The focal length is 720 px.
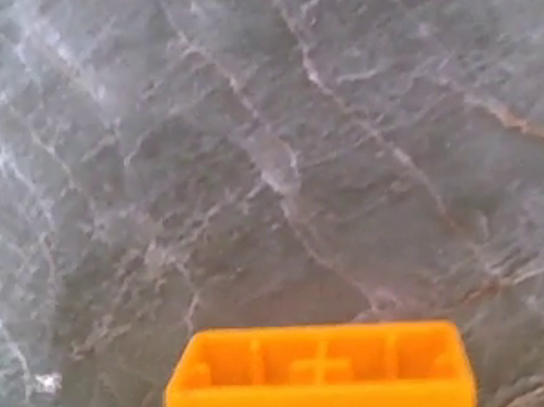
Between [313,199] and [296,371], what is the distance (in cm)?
1.9

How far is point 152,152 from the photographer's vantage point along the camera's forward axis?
82 mm

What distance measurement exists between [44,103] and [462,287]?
0.052 meters

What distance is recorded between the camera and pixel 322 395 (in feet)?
0.237

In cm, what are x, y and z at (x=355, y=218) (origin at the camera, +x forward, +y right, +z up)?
(8.2, 1.0, -0.2)

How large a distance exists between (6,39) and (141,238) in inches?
1.05

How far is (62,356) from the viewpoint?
90 millimetres

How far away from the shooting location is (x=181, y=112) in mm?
81

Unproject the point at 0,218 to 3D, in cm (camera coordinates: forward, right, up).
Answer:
(8.6, -3.2, -0.2)

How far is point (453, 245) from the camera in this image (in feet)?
0.266

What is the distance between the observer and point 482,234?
80 millimetres

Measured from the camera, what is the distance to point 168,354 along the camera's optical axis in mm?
89

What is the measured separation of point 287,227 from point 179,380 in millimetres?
21

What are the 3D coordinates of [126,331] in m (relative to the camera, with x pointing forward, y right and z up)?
(0.088, -0.018, -0.016)

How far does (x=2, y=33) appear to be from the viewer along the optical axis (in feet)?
0.264

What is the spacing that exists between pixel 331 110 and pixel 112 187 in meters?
0.027

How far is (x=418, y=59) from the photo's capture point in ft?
0.250

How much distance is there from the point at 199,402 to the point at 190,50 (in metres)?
0.038
